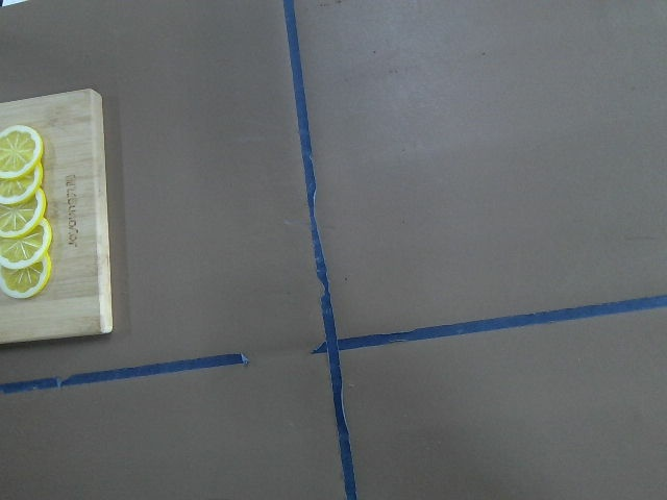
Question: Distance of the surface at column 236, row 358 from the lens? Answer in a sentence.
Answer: Seen from the camera, the surface at column 236, row 358 lies at a depth of 17.6 inches.

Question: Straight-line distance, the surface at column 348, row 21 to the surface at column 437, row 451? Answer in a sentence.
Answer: A string stretched from the surface at column 348, row 21 to the surface at column 437, row 451 would measure 15.9 inches.

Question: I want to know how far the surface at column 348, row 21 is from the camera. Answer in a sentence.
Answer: Measured from the camera, the surface at column 348, row 21 is 18.3 inches away.

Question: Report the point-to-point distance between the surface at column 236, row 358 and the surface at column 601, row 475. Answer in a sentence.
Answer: The direct distance between the surface at column 236, row 358 and the surface at column 601, row 475 works out to 12.9 inches.

